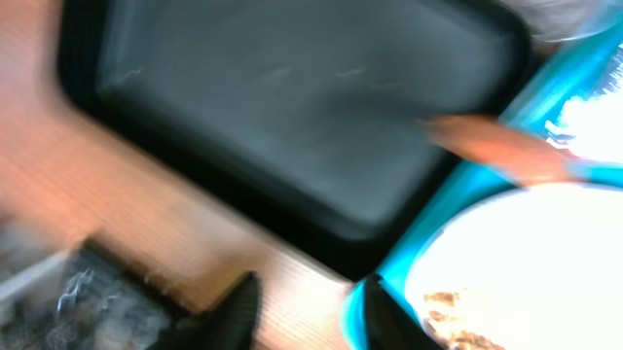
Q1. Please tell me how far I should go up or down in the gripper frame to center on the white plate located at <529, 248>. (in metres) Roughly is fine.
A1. Down 0.06 metres

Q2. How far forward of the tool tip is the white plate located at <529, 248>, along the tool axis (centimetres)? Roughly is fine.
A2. 10 centimetres

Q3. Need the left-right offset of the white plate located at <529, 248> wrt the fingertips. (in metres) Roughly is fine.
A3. Right 0.14 metres

